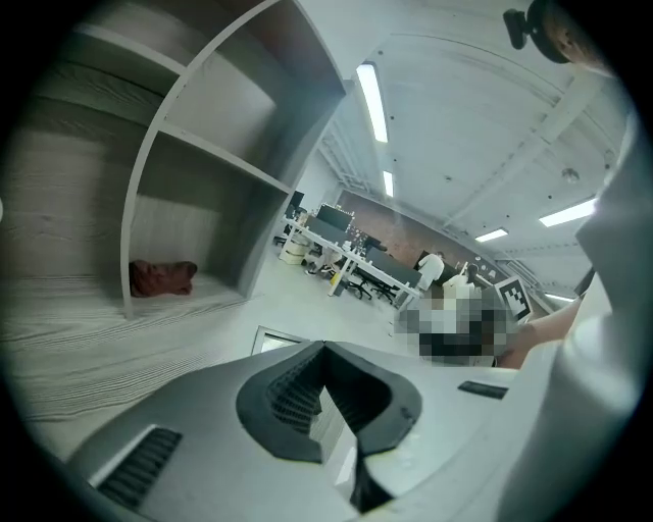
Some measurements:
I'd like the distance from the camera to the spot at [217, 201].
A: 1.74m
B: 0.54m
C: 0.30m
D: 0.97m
C
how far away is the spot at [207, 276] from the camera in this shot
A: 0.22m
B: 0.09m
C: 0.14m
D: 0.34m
D
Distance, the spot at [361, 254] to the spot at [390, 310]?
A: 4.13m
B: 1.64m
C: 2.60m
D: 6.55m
B
